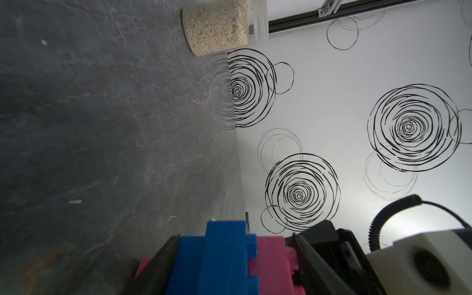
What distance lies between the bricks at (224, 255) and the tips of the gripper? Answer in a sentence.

From the fingertips, the distance to the bricks at (224, 255) comes to 1.2 inches.

